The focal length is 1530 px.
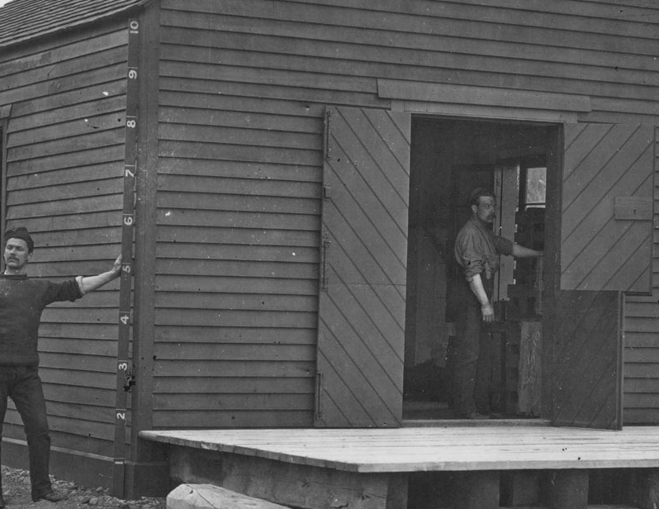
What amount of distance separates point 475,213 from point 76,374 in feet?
11.7

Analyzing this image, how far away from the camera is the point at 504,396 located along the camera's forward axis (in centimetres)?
1358

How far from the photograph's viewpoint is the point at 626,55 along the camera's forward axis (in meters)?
12.4

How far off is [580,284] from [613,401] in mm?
927

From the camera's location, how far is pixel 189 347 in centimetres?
1095

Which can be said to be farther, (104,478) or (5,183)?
(5,183)

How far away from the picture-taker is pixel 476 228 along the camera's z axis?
1265cm

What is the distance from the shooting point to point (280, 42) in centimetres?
1124

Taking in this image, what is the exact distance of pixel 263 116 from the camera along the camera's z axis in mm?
11204

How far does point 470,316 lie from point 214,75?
3141 mm

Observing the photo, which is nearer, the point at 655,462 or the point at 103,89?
the point at 655,462

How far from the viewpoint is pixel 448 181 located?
14791 mm

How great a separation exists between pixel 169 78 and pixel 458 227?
4.69 meters

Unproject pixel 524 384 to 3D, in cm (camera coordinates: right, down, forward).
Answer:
(171, 114, 1342)

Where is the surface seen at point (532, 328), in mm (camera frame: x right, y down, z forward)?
(1771, 645, 13378)

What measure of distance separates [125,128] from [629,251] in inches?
161

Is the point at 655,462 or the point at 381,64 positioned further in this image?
the point at 381,64

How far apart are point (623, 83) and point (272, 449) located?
4855 millimetres

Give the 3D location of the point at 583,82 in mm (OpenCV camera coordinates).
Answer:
(2040, -1382, 12208)

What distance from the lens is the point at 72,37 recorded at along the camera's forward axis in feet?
39.0

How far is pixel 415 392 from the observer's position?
15292mm
